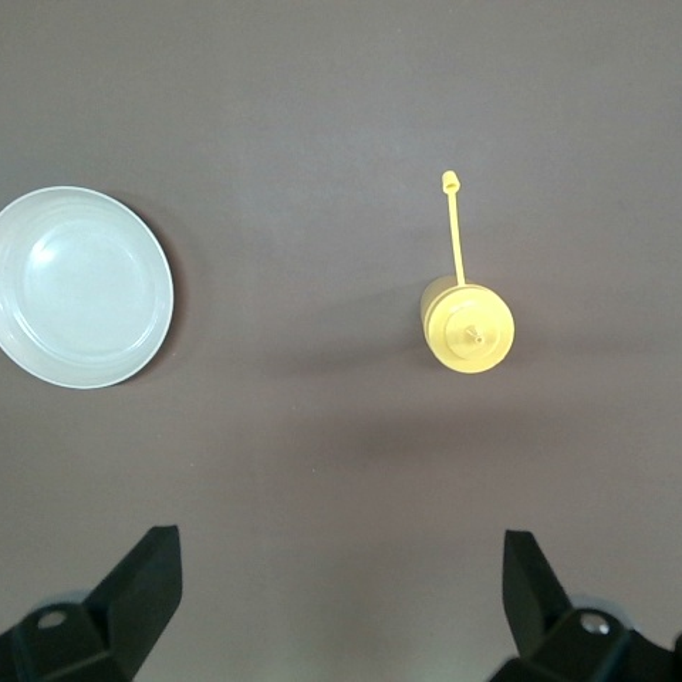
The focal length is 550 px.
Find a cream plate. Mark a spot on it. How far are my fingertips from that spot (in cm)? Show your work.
Where the fingertips would meet: at (346, 543), depth ≈ 16.4 cm
Cream plate: at (74, 290), depth ≈ 55.6 cm
Forward = object depth - fingertip depth = 55.6 - 16.4 = 39.2 cm
Right of the fingertips ≈ -30.3 cm
Down from the fingertips ≈ -11.3 cm
Straight-line distance = √(forward² + right² + down²) = √(39.2² + (-30.3)² + (-11.3)²) = 50.8 cm
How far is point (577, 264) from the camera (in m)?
0.539
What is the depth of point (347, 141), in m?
0.526
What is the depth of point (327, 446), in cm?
58.1
